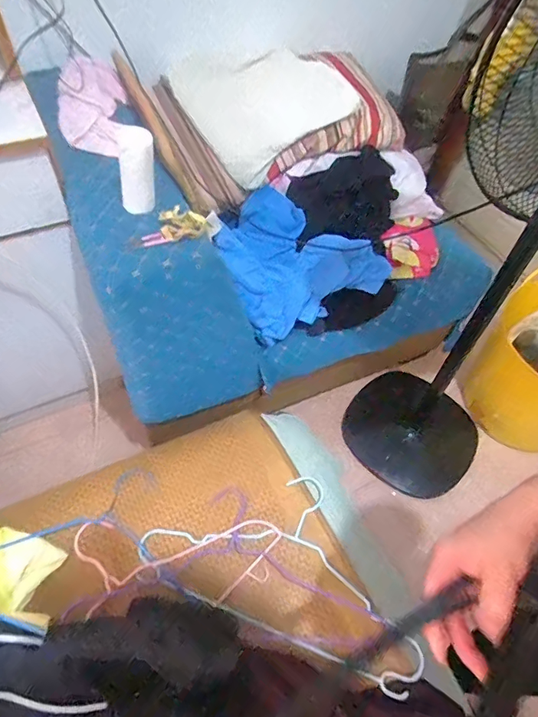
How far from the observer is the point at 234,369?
3.286 feet

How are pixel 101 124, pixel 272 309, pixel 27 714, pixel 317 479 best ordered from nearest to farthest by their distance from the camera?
pixel 27 714 → pixel 317 479 → pixel 101 124 → pixel 272 309

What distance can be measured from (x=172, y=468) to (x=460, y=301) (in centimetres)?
95.7

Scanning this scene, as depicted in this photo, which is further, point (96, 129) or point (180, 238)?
point (96, 129)

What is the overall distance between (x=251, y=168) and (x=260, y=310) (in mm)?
383

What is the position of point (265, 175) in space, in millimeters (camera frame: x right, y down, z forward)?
(-9, -463, 1142)

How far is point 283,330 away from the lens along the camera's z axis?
103.6 cm

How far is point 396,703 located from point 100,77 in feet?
3.969

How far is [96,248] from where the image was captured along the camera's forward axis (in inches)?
29.82

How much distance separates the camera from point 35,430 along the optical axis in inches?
51.68

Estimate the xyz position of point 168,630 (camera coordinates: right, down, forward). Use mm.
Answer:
(-136, 367, 611)

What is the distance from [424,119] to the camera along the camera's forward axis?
62.49 inches

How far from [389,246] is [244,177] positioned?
1.333ft

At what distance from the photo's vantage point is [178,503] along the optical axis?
2.458 feet

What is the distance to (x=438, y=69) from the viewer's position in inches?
55.92

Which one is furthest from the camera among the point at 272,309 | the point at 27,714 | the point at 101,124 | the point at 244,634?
the point at 272,309

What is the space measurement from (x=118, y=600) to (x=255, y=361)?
0.540 meters

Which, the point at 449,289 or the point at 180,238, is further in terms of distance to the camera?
the point at 449,289

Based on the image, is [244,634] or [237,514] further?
[237,514]

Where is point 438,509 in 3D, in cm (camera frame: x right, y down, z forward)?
(46.9, 41.6, 124.8)

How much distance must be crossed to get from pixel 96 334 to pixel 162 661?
68.4cm

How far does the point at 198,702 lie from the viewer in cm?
56.9

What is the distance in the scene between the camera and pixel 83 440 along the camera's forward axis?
135.1cm
